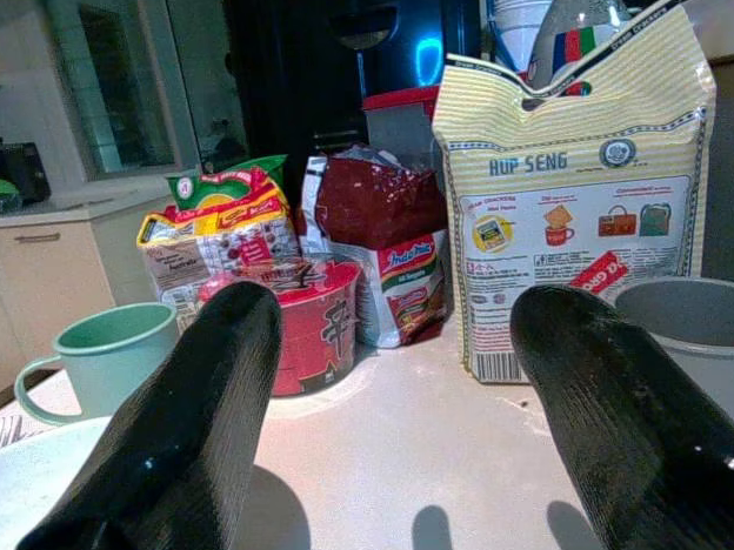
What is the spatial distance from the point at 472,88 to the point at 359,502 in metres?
0.27

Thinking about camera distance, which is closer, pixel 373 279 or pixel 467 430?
pixel 467 430

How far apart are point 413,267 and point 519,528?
21.9 cm

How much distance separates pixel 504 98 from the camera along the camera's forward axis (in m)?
0.32

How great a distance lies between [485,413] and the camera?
12.55 inches

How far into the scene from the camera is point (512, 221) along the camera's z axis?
293 mm

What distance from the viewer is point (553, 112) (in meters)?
0.30

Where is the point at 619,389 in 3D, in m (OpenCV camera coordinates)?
(0.035, 0.016, 0.066)

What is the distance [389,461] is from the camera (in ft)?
0.94

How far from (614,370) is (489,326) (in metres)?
0.26

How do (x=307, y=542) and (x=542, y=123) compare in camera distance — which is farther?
(x=542, y=123)

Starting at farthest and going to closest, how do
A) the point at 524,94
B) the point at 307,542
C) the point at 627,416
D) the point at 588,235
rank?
the point at 524,94 → the point at 588,235 → the point at 307,542 → the point at 627,416

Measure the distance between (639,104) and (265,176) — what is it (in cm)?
34.5

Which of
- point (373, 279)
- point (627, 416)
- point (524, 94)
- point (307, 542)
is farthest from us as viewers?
point (373, 279)

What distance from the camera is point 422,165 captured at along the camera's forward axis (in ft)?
1.42

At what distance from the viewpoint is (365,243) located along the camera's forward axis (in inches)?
15.60

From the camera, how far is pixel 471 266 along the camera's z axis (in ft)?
1.03

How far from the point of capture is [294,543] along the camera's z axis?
23.9 cm

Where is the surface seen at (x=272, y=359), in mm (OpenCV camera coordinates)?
(-19, 17, 96)

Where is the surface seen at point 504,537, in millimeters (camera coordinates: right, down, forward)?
(66, 126, 226)

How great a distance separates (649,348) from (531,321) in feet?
0.09

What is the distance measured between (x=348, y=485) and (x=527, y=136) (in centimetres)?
23.8
